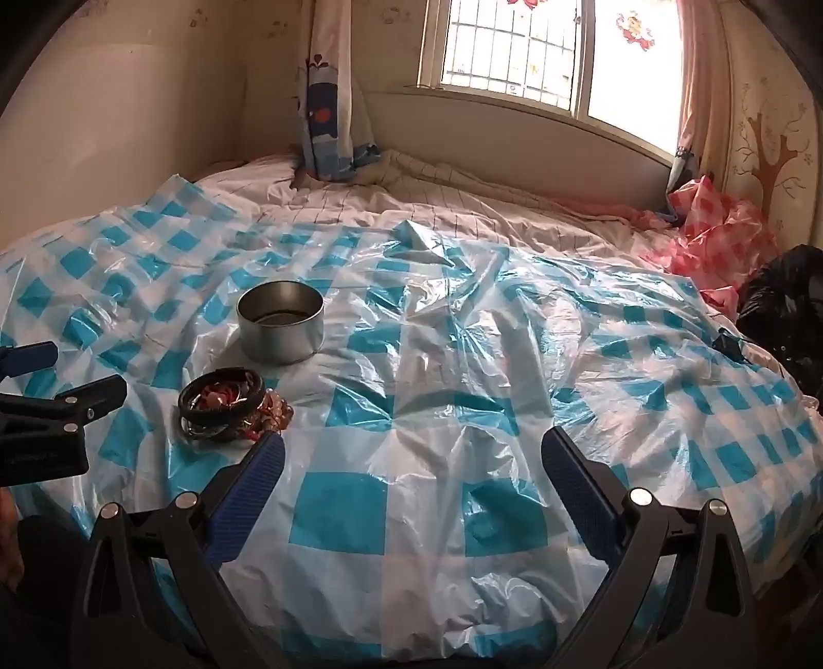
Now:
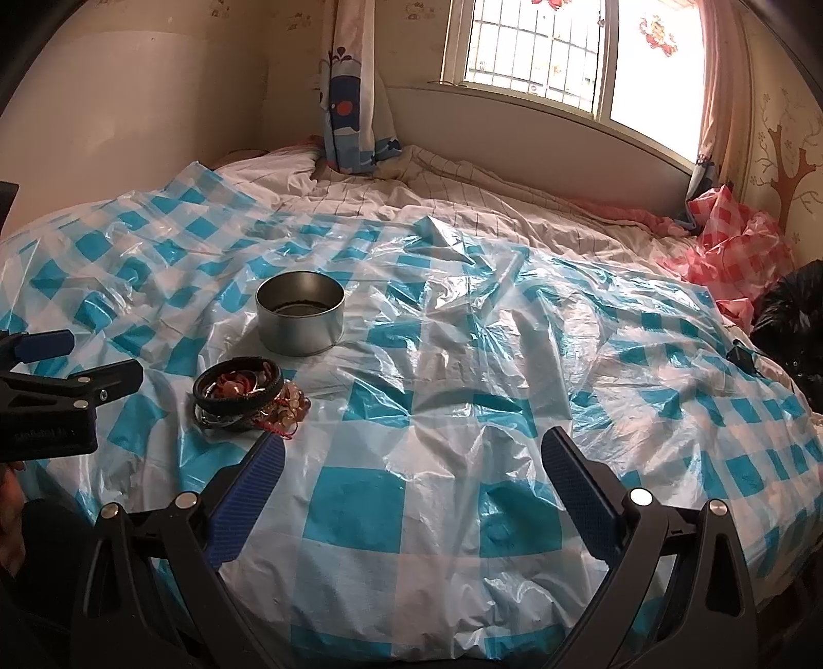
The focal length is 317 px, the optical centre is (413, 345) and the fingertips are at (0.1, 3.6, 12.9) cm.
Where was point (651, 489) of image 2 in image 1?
[647, 486]
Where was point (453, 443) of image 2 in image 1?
[435, 445]
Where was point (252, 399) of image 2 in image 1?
[235, 409]
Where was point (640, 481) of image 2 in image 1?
[626, 474]
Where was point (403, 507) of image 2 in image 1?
[385, 509]
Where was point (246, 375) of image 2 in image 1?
[229, 386]
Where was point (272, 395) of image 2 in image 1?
[255, 404]
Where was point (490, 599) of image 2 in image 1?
[478, 598]
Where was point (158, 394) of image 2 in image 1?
[145, 408]
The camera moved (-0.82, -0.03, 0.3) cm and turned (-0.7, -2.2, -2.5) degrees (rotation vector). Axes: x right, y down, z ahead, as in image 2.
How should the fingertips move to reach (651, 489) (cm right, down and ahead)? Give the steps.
Match in image 1: (647, 486)
Lens distortion: too large to triangulate
Estimated depth ≈ 17.5 cm
Right of the camera ≈ 18.6 cm
Down from the camera ≈ 11.2 cm
From the fingertips = (right, down, depth) - fingertips = (18.6, 11.2, 17.5) - (0.1, 3.6, 12.9) = (18.5, 7.6, 4.6) cm
Would the fingertips close on that exact spot? no
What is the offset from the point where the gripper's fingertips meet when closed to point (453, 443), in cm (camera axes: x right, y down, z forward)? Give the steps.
Match in image 1: (435, 445)
Lens distortion: too large to triangulate
Estimated depth ≈ 22.1 cm
Right of the camera ≈ 2.9 cm
Down from the camera ≈ 7.1 cm
From the fingertips = (right, down, depth) - fingertips = (2.9, 7.1, 22.1) - (0.1, 3.6, 12.9) = (2.8, 3.5, 9.2) cm
Would the fingertips close on that exact spot? no
